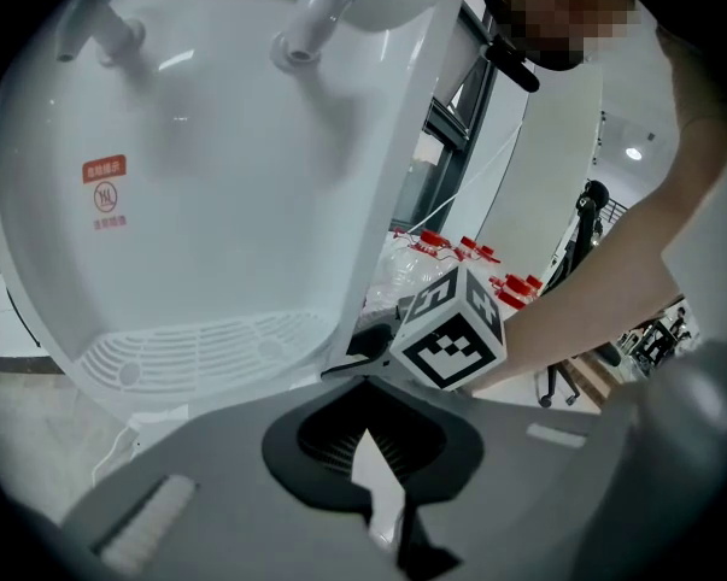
- Depth-wise, how much farther is pixel column 445, row 169 than pixel column 327, row 180? [centimetres]
= 92.8
- Depth to pixel column 312, row 347, please. [centimetres]
= 14.8
- Camera-to-pixel column 386, row 274 range? [centimetres]
= 58.9
